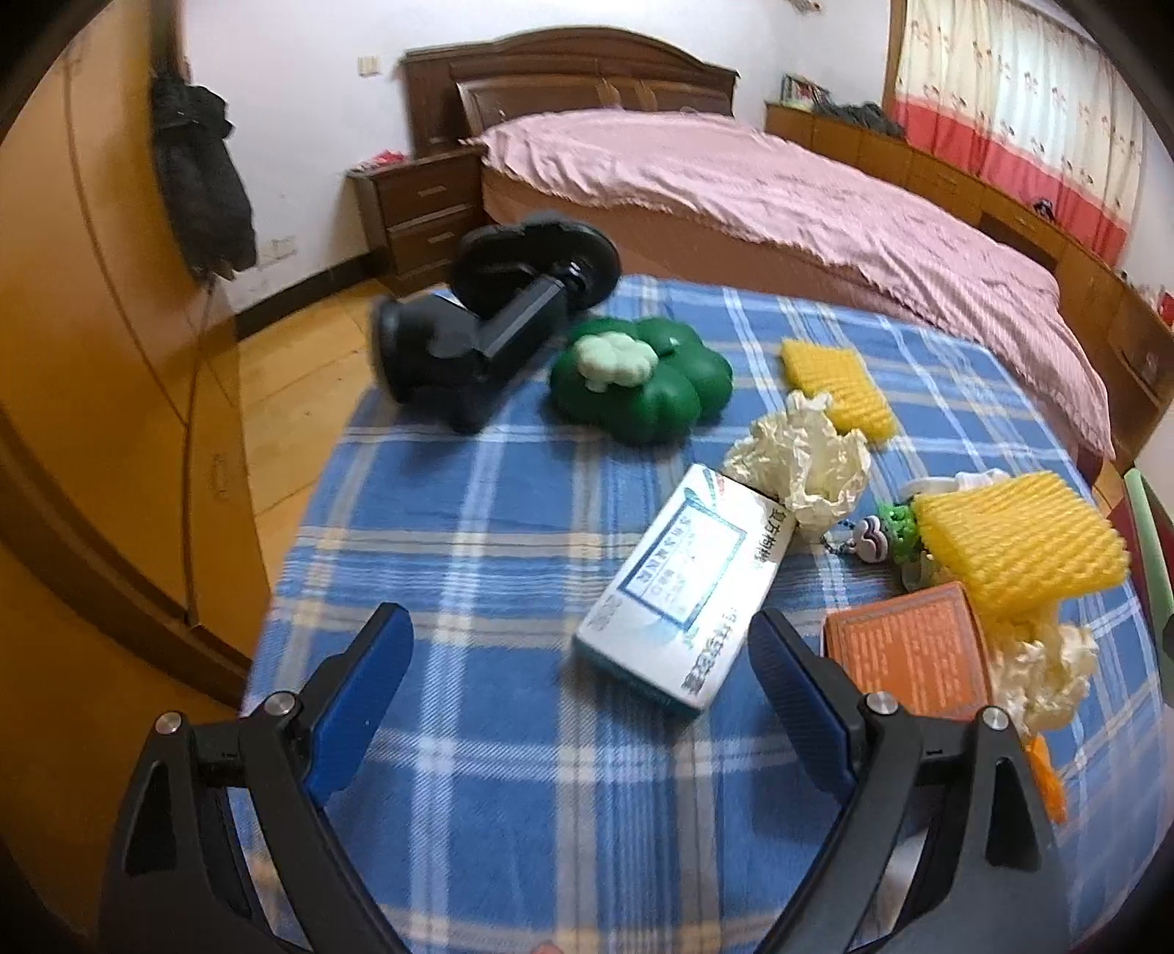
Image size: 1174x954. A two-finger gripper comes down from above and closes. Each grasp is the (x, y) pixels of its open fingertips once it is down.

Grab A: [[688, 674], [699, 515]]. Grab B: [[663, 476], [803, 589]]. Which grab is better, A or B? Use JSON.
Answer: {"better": "B", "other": "too_narrow"}

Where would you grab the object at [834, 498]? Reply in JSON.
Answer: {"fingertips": [[657, 480], [805, 587]]}

